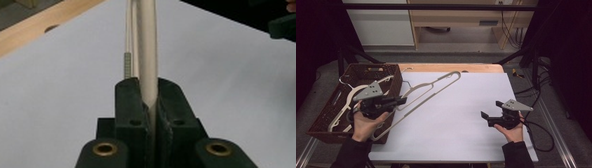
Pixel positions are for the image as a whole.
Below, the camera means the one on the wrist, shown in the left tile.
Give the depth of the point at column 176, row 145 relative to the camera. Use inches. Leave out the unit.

3.1

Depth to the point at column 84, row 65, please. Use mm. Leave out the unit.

478

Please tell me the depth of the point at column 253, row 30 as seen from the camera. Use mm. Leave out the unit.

607

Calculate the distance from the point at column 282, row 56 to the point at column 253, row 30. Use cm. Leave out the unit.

8.6

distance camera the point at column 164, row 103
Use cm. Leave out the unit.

9.0

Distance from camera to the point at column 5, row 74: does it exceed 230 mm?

yes

